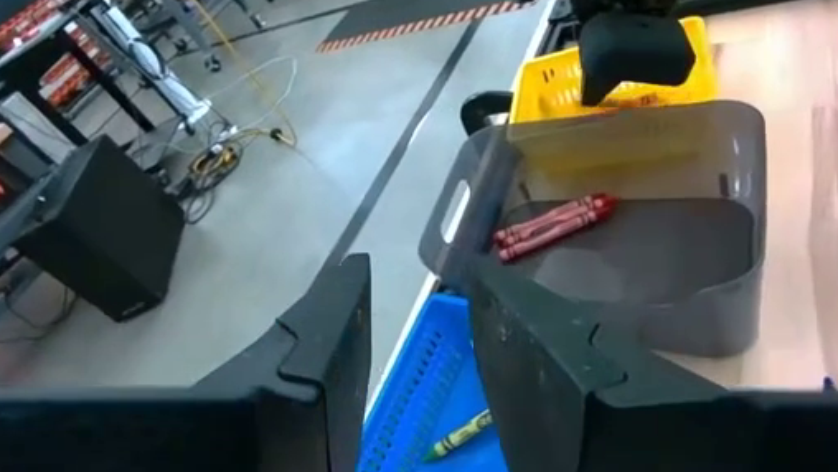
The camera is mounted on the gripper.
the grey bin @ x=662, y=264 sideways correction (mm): 184 to the right
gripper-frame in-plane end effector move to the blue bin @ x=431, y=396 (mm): 28 to the right and 196 down
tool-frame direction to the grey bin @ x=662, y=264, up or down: down
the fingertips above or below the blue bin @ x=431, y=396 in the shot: above
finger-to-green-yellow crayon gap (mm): 261
